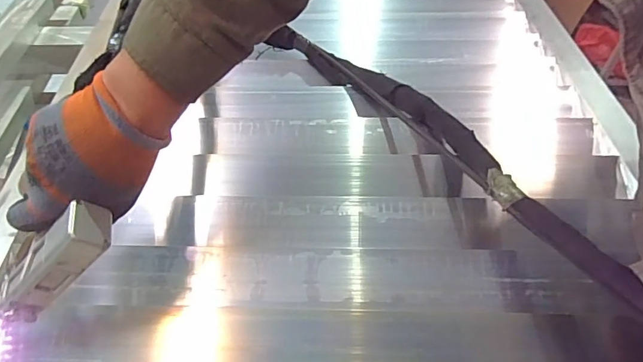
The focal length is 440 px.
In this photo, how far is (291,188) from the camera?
58.2 centimetres

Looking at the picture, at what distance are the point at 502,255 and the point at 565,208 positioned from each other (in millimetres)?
118

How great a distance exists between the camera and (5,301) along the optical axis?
1.125ft

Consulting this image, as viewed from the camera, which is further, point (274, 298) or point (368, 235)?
point (368, 235)

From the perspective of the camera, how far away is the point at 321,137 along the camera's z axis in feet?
2.106

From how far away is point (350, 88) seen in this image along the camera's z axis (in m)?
0.696

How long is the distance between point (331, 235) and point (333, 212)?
29 mm

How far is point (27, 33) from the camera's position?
1.138 m

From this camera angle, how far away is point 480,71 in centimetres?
76.5

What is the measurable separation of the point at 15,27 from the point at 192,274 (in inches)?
40.30

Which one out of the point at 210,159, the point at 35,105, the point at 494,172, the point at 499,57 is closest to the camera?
the point at 494,172

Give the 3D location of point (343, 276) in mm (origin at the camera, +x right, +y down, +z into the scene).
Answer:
(23, 106, 495)

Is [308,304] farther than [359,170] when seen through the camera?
No

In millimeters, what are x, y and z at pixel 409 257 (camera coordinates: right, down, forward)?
(96, 86, 507)

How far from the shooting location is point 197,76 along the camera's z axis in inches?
13.34

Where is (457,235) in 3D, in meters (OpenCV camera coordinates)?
(0.161, 0.066, 0.551)

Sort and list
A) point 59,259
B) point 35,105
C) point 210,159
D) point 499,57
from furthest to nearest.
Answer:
point 35,105
point 499,57
point 210,159
point 59,259

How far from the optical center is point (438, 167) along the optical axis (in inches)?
23.48

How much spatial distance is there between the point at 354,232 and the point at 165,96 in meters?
0.290

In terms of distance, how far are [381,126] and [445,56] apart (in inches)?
8.35

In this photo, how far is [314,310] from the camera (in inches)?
18.07

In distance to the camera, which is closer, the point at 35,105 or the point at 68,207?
the point at 68,207

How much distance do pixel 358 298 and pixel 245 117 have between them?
0.326 meters
